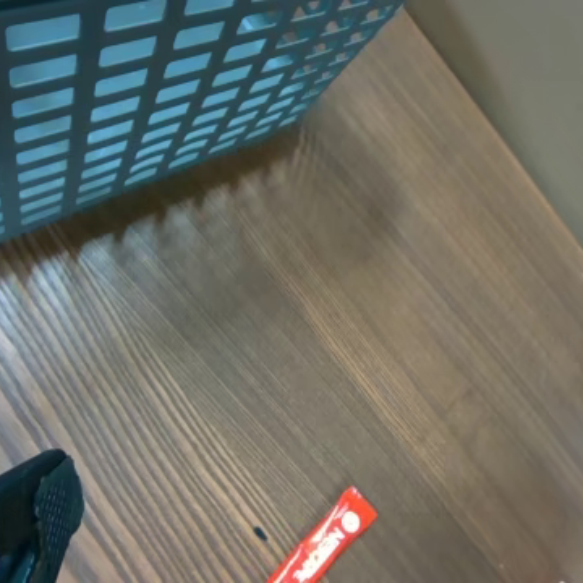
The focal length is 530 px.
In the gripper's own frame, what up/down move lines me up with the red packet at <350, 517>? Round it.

It's 0.27 m down in the gripper's frame.

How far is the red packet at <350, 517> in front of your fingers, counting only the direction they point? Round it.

0.23 m ahead.

